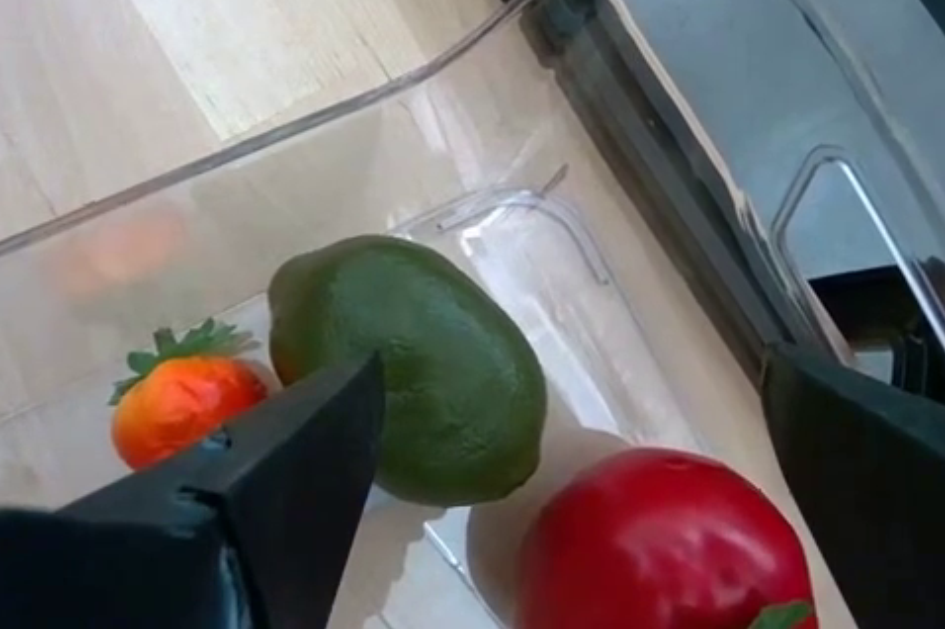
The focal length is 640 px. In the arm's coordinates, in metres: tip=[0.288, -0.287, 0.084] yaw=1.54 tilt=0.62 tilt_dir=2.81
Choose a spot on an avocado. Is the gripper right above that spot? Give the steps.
Avocado: pixel (408, 366)
Spot straight below the gripper: (533, 395)
Error right in the picture: about -0.025 m
Error up in the picture: about 0.005 m
Picture right, in the arm's axes = (cos(yaw), sin(yaw)) = (cos(1.54), sin(1.54)) = (0.031, 1.000)
Picture up, in the arm's axes = (-sin(yaw), cos(yaw)) = (-1.000, 0.031)
Move = error right * picture right + error up * picture up = -0.025 * (0.031, 1.000) + 0.005 * (-1.000, 0.031) = (-0.006, -0.025) m
Goal = tip + move = (0.288, -0.287) + (-0.006, -0.025) = (0.282, -0.312) m
Distance to move = sqrt((-0.006)^2 + (-0.025)^2) = 0.026 m
Lined up (within 0.02 m)? 0.026 >= 0.02, so no
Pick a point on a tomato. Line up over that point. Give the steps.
Tomato: pixel (667, 544)
Spot straight below the gripper: (533, 395)
Error right in the picture: about 0.025 m
Error up in the picture: about -0.029 m
Picture right, in the arm's axes = (cos(yaw), sin(yaw)) = (cos(1.54), sin(1.54)) = (0.031, 1.000)
Picture up, in the arm's axes = (-sin(yaw), cos(yaw)) = (-1.000, 0.031)
Move = error right * picture right + error up * picture up = 0.025 * (0.031, 1.000) + (-0.029) * (-1.000, 0.031) = (0.030, 0.024) m
Goal = tip + move = (0.288, -0.287) + (0.030, 0.024) = (0.318, -0.263) m
Distance to move = sqrt(0.030^2 + 0.024^2) = 0.038 m
Lined up to begin with (within 0.02 m)? 0.038 >= 0.02, so no
